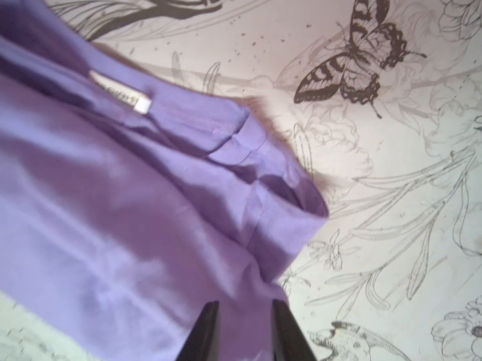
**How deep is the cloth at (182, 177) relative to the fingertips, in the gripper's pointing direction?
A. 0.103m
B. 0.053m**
A

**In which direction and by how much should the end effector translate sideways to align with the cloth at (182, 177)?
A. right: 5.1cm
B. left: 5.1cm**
B

